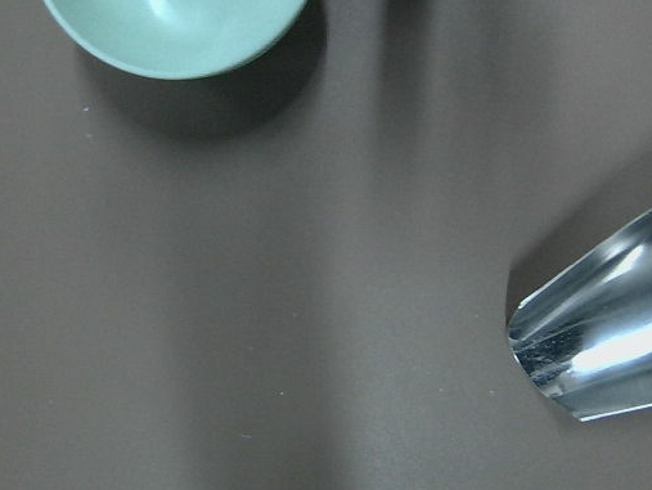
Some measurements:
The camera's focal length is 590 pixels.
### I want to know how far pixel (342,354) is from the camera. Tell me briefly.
The camera is separated from pixel (342,354) by 0.326 m.

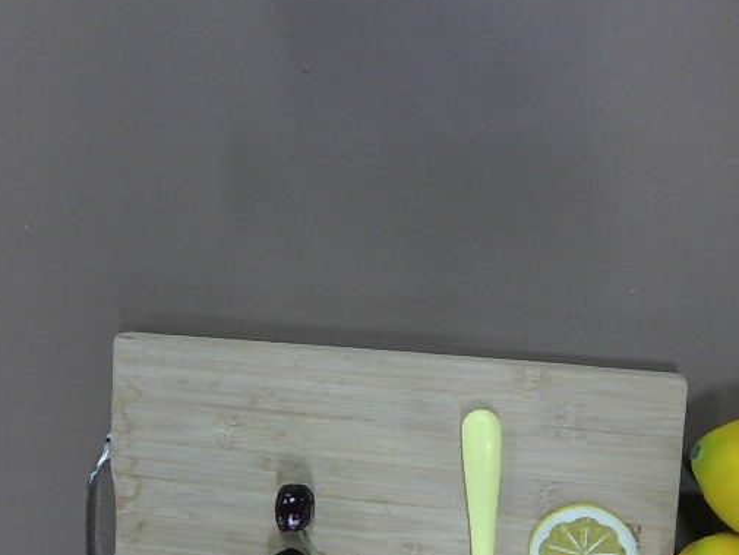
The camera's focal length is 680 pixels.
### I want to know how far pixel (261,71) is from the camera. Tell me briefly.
The camera is separated from pixel (261,71) by 0.407 m.

